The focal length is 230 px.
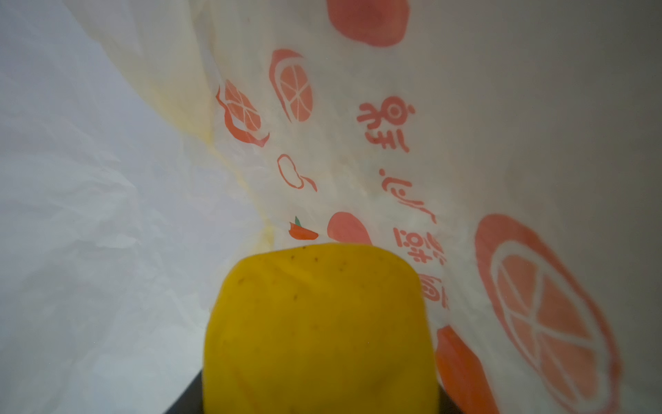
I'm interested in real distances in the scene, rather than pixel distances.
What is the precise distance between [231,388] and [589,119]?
4.49 inches

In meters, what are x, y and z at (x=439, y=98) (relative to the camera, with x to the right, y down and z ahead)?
(0.047, -0.038, 0.085)

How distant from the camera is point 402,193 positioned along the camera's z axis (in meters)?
0.130

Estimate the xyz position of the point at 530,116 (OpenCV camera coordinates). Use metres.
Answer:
(0.066, -0.026, 0.070)

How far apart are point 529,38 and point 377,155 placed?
0.230ft

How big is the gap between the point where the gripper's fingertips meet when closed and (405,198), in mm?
85

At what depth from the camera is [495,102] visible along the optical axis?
0.244ft

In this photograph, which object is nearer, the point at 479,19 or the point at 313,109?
the point at 479,19

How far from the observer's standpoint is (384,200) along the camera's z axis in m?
0.146

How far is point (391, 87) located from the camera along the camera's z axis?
9.6 centimetres

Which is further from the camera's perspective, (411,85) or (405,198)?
(405,198)

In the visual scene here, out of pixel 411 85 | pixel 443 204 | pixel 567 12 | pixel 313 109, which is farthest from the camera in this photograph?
pixel 313 109

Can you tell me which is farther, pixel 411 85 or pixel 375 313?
pixel 411 85

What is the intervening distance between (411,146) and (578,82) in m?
0.053

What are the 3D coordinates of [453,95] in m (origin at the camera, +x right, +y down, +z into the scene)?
(0.049, -0.037, 0.081)

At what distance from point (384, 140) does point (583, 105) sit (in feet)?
0.214

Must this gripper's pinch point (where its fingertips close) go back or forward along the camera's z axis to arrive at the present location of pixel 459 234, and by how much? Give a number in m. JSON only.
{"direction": "forward", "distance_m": 0.025}

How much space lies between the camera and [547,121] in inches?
2.70

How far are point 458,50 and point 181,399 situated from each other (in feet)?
0.405

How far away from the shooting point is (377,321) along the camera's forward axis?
0.059 metres

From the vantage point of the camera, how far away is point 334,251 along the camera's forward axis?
7.4 cm

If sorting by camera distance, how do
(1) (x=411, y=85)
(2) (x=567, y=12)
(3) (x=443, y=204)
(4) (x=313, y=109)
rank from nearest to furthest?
(2) (x=567, y=12) → (1) (x=411, y=85) → (3) (x=443, y=204) → (4) (x=313, y=109)

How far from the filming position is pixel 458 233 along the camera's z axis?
4.68 inches

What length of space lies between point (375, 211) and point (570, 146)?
0.099 metres

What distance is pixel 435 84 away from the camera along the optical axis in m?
0.083

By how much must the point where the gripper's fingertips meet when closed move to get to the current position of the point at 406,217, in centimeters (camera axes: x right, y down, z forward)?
(5.7, -4.5, 4.6)
